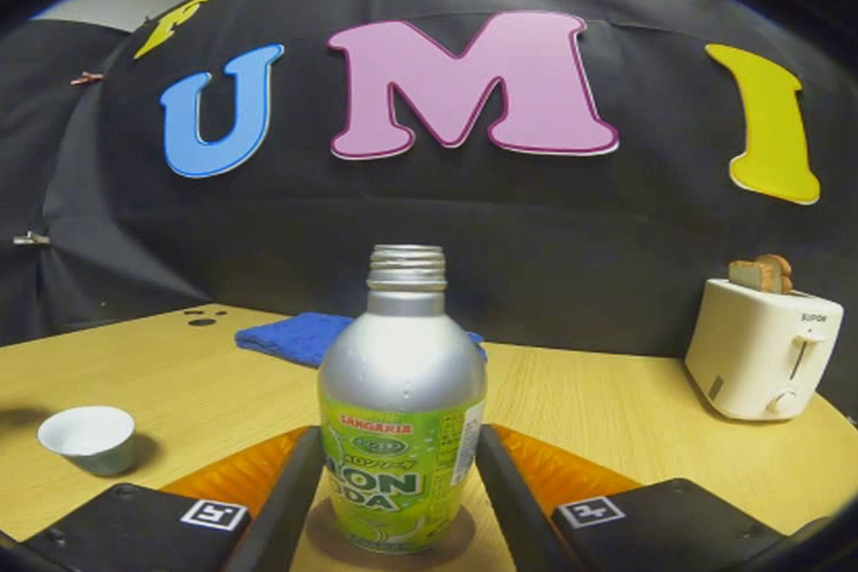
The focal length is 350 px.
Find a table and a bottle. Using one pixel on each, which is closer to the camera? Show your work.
Table: at (616, 417), depth ≈ 27.5 cm
Bottle: at (402, 417), depth ≈ 10.9 cm
Depths: 10.9 < 27.5
Closer to the camera: bottle
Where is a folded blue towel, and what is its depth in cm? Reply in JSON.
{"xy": [297, 335], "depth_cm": 45.6}
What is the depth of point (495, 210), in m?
0.413
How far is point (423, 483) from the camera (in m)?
0.118
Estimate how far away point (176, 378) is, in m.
0.345
